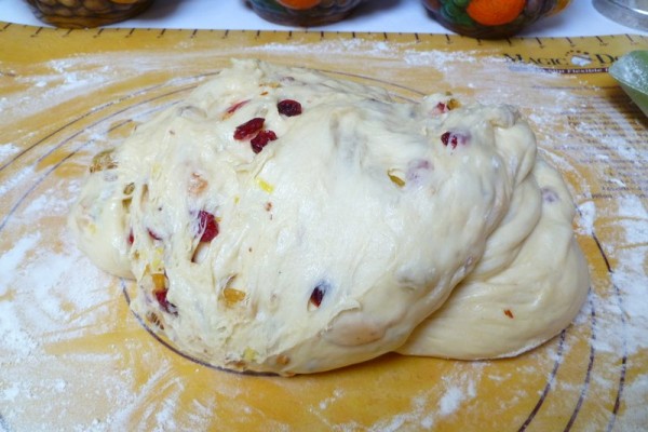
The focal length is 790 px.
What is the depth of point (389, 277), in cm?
41.2
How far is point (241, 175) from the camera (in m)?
0.443
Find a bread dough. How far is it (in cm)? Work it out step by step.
Location: (329, 225)
Edges: (75, 207), (576, 246)
Size in pixels = √((576 - 75)² + (246 - 207)²) = 503 px
Actual size ≈ 28.0 cm
Distance from the camera = focal length × actual size / size in pixels = 790 × 28.0 / 503 = 44.0 cm
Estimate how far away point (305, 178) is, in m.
0.430
